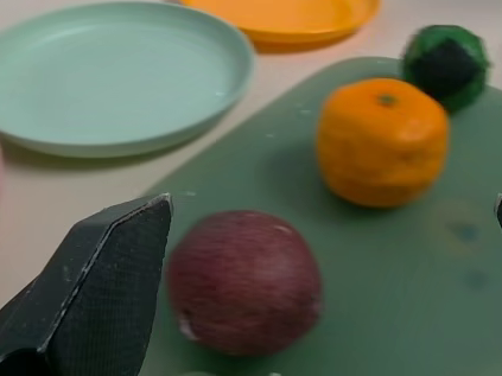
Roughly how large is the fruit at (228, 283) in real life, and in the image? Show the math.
Actual size ≈ 5.5 cm
Opposite edges: (167, 283), (321, 283)
Size in pixels = 321 - 167 = 154 px
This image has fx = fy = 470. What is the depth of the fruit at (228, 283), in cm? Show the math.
Distance = focal length * actual size / size in pixels = 470 * 5.5 / 154 = 16.8 cm
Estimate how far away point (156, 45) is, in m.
0.369
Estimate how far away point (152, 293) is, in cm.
8.8
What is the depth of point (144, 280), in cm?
8.4
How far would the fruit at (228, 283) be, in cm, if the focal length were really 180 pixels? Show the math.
Distance = focal length * actual size / size in pixels = 180 * 5.5 / 154 = 6.4 cm
